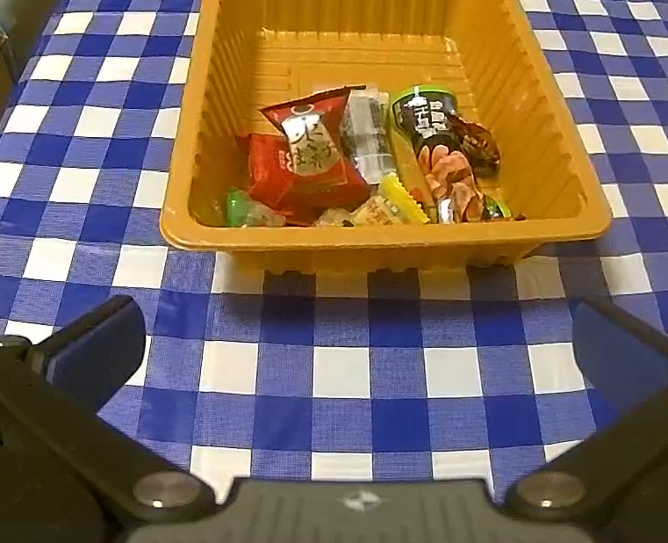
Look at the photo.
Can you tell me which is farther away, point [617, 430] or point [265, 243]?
Point [265, 243].

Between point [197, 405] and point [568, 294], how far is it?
0.206 m.

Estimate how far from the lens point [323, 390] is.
0.318 m.

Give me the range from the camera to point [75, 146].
0.400 m.

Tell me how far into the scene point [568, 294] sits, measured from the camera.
0.352 m.

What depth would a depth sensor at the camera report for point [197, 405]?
0.310 m.

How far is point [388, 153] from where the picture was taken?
0.378 m.

